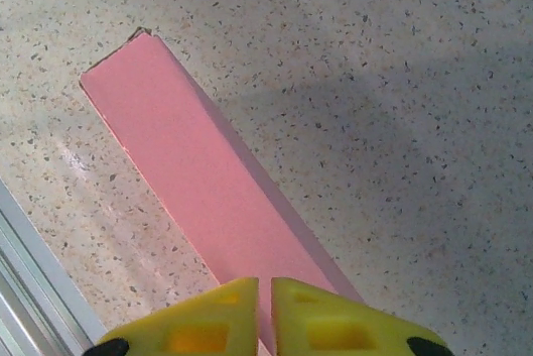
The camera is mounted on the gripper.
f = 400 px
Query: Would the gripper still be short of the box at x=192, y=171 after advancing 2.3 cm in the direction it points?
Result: Yes
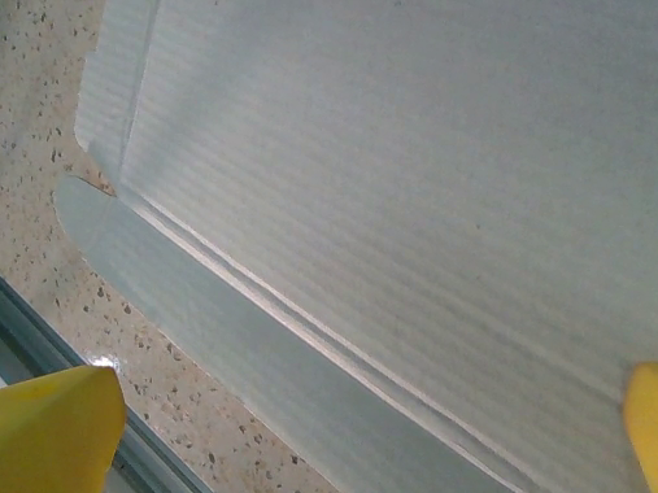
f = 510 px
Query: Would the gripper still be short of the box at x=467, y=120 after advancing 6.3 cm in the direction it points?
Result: No
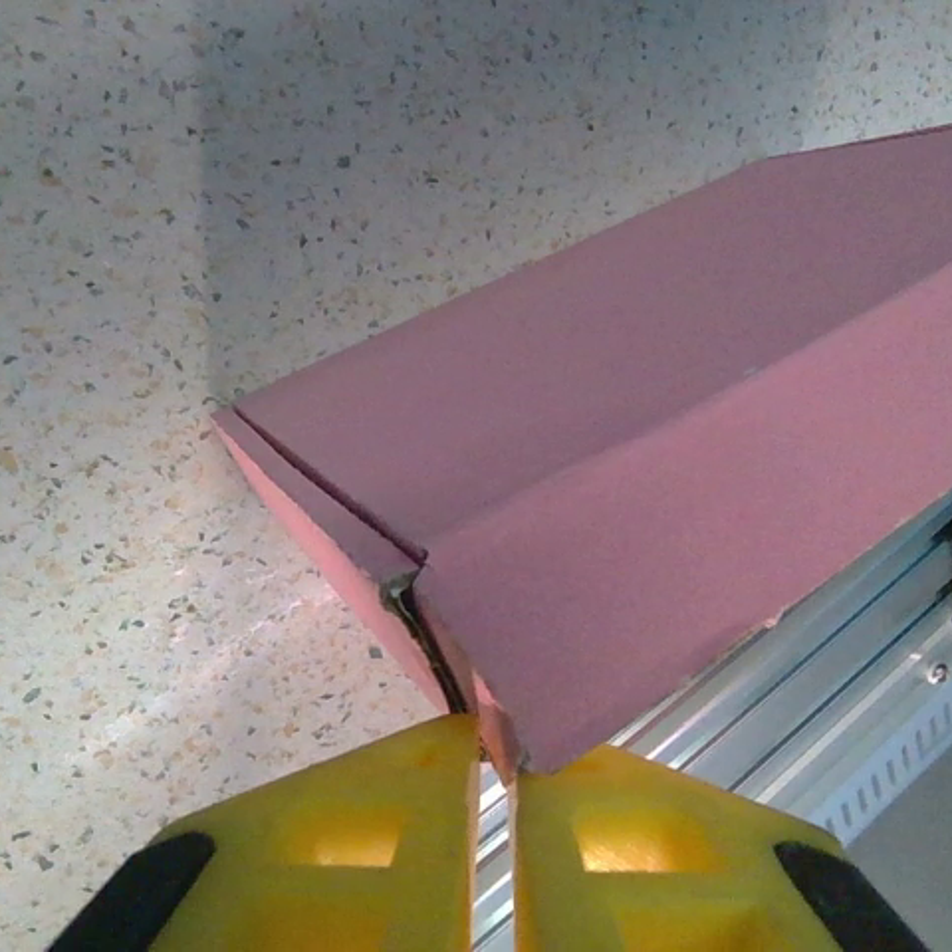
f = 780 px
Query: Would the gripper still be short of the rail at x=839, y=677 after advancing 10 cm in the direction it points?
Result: Yes
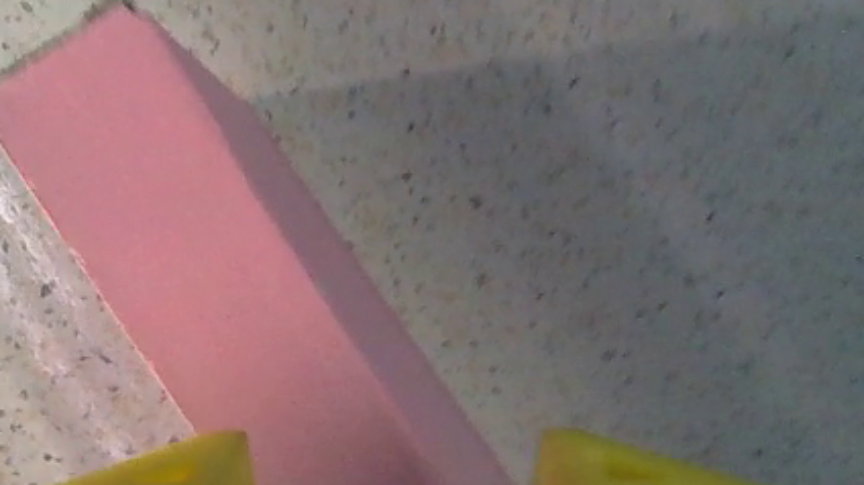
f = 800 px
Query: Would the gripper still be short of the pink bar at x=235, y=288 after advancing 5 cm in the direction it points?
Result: No
